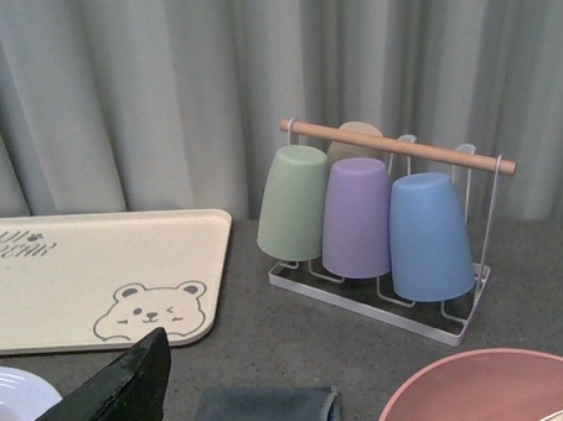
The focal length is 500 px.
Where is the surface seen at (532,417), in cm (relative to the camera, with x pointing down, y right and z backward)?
(15.2, 18.3, -33.9)

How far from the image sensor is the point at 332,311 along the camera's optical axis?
1.778 feet

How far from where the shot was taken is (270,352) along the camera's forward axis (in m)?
0.494

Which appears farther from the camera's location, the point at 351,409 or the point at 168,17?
the point at 168,17

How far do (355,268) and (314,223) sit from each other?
2.50 inches

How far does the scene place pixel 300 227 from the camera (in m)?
0.515

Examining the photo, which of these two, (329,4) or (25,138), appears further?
(25,138)

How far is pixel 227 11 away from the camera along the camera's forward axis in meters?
0.626

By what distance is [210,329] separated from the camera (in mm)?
530

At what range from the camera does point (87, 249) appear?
684 mm

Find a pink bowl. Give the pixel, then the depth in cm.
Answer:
[422,403], 32.8 cm

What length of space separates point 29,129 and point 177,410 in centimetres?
44.5

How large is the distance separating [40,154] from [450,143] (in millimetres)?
563

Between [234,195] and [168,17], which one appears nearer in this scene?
[168,17]

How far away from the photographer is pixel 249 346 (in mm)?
503

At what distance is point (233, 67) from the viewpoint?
0.657 metres

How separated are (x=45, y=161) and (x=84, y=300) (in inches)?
8.97

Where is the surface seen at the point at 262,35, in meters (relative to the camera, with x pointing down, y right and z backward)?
(-0.223, -0.023, -0.640)
